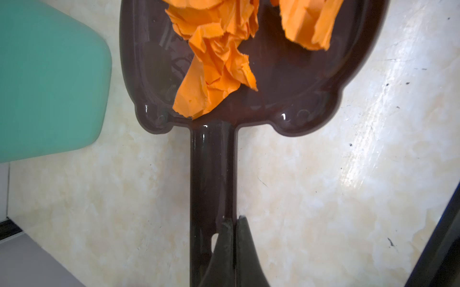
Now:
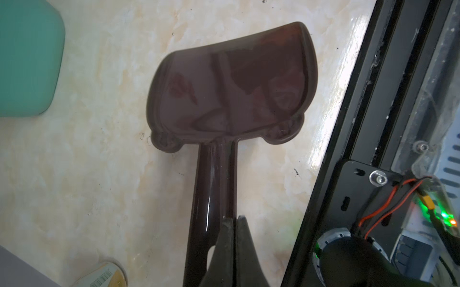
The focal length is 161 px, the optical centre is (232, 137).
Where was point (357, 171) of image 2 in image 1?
out of view
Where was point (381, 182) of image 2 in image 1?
out of view
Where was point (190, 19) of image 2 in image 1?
hidden
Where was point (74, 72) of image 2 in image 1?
[121, 104]
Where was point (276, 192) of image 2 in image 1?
[360, 262]
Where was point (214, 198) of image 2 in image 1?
moved
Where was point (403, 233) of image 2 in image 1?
out of view
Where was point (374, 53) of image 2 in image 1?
out of view
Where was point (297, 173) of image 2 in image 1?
[392, 245]
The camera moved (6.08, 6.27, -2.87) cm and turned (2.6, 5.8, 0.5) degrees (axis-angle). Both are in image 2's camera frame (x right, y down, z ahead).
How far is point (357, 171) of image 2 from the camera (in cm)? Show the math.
In image 1: out of view, so can't triangulate
Depth: about 17.8 cm
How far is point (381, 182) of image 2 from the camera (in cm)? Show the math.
In image 1: out of view, so can't triangulate
Depth: about 16.3 cm
